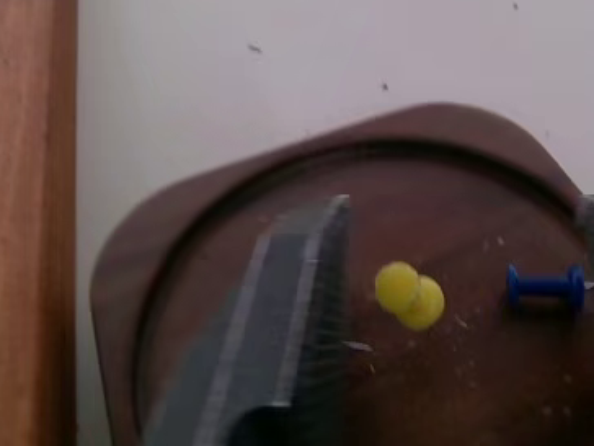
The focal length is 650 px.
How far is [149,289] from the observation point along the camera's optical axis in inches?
4.06

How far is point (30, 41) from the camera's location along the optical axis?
16.5 cm

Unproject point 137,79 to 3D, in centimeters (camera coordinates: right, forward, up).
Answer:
(-4.1, 17.0, 3.8)

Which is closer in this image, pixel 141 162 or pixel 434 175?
pixel 434 175

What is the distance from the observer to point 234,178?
116mm

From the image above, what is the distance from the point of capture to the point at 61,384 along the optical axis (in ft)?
0.387

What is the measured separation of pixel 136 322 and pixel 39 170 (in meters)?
0.050

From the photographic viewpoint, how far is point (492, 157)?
11.8cm

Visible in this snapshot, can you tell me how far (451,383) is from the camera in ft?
0.315

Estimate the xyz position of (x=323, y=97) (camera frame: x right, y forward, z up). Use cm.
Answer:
(0.7, 16.1, 3.2)

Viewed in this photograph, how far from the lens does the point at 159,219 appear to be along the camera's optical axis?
11.2 cm

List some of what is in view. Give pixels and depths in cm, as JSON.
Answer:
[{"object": "tray", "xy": [181, 263], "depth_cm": 10.6}, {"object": "yellow pin", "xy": [408, 298], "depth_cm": 9.9}, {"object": "blue pin", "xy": [547, 288], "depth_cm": 9.9}]

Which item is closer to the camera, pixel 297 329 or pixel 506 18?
pixel 297 329

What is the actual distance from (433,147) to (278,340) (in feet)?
0.235

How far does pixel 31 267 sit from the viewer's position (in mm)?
123

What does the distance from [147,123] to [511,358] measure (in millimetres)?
104
